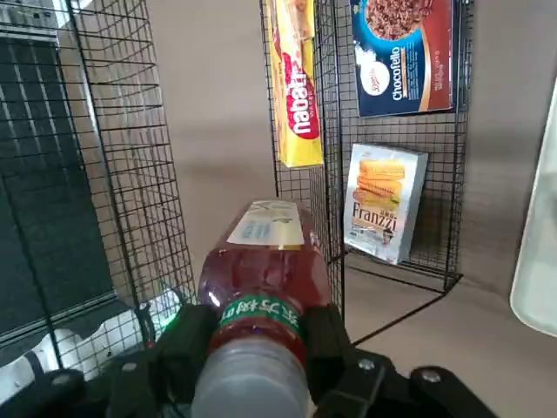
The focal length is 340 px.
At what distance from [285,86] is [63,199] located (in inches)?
60.02

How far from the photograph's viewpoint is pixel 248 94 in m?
0.670

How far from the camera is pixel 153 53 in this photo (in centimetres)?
87.6

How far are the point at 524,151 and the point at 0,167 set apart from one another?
5.541 feet

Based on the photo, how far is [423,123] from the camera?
0.450 meters

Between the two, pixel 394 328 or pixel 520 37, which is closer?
pixel 520 37

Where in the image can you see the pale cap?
(251,384)

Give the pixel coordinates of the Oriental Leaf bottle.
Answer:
[265,271]

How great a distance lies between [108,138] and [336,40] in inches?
40.49

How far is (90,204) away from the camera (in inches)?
61.93

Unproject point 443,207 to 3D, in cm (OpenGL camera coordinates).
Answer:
(22.3, 0.7, -46.0)

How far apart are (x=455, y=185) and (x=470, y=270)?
119 mm

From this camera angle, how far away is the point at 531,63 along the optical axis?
35.9 centimetres

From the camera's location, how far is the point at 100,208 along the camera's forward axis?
5.026ft

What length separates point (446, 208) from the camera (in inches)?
18.06

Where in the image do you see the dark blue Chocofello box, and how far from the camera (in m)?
(405, 57), 0.389 m

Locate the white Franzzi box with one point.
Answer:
(385,201)

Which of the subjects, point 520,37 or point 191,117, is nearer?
point 520,37

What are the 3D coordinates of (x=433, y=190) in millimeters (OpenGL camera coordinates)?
(211, 31, -463)

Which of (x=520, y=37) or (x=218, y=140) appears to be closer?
(x=520, y=37)

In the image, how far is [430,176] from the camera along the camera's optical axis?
0.462m
